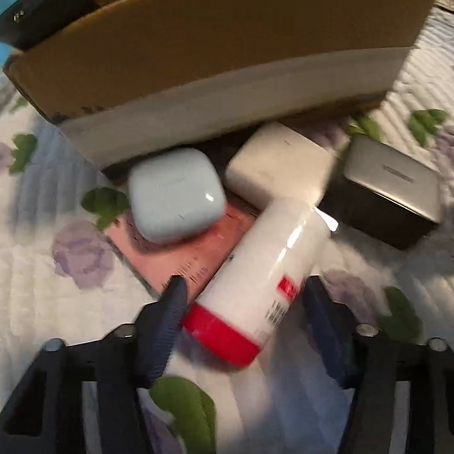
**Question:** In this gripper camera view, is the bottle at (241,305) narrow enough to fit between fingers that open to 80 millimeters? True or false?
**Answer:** true

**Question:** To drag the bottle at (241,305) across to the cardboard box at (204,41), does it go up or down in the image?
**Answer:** up

